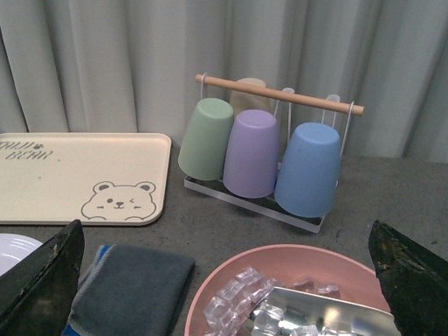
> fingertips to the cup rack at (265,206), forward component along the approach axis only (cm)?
34.0
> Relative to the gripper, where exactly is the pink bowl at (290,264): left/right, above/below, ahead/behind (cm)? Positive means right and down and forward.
[9.1, 20.2, 16.8]
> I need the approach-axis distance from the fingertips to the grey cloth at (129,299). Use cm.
17.6
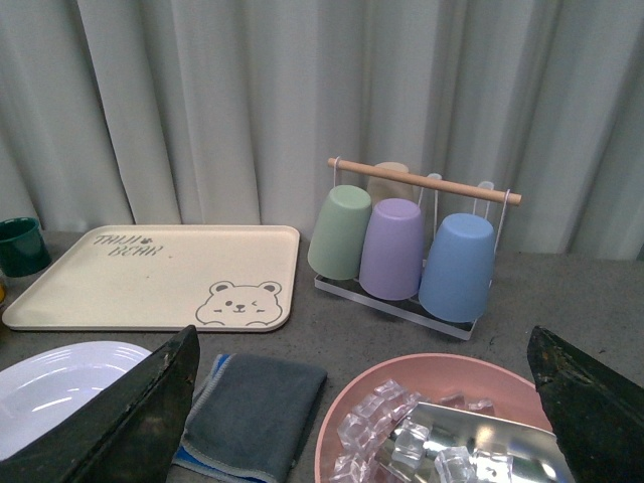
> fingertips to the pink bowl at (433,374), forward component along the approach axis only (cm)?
16.8
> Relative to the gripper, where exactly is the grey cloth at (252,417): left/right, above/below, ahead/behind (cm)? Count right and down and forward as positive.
[-7.6, 26.6, 17.5]
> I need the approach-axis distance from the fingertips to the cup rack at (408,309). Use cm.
33.8
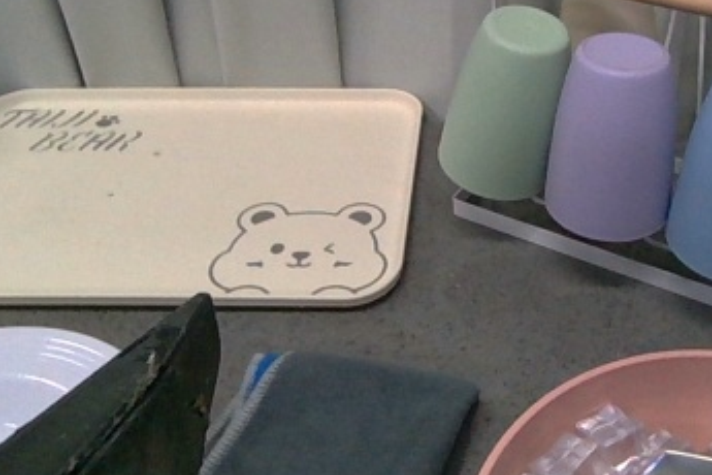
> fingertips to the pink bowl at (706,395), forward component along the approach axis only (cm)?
16.9
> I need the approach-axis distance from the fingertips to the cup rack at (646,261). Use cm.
33.9
